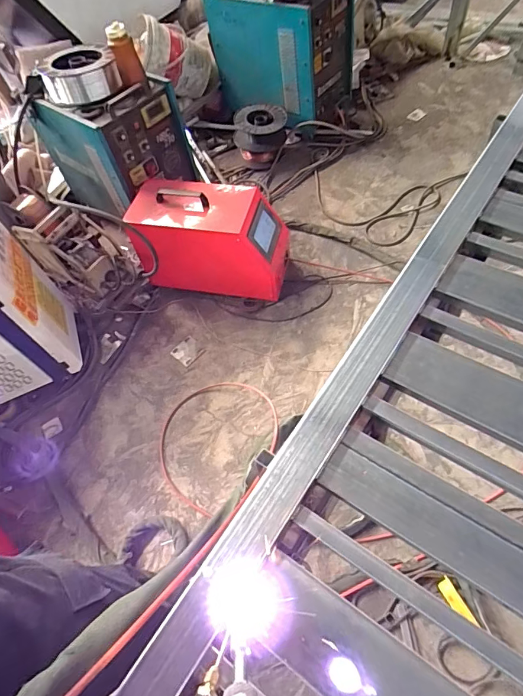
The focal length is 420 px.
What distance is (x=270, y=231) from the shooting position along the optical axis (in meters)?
1.588

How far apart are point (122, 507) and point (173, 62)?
2.056m

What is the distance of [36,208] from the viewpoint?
5.232 ft

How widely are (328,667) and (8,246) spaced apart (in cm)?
142.7

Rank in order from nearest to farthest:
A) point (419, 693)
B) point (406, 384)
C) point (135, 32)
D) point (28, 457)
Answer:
point (419, 693)
point (406, 384)
point (28, 457)
point (135, 32)

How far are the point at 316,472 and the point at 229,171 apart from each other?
2.011 metres

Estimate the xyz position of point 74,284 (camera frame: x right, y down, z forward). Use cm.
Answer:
(-75.5, -25.7, 170.6)

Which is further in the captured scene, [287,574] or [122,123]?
[122,123]

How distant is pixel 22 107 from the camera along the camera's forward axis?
1.642m

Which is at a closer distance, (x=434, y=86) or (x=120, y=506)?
(x=120, y=506)

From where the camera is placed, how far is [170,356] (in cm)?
162.2

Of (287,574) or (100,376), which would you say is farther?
(100,376)

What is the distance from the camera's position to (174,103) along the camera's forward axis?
158.6 centimetres

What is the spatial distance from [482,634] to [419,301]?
37.6 centimetres

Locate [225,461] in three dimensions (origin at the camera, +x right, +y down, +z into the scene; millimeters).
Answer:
(-119, 369, 1375)

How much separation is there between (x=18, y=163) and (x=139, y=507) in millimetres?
1756

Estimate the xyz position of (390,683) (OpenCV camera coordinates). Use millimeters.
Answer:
(116, 304, 381)

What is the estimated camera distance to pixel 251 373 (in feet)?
5.055

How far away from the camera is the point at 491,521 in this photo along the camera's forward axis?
0.433 m

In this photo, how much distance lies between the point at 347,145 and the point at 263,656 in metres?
2.226

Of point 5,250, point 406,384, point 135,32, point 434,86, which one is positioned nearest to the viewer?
point 406,384

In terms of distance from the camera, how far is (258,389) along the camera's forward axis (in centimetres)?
148.7

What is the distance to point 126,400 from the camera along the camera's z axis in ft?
5.082
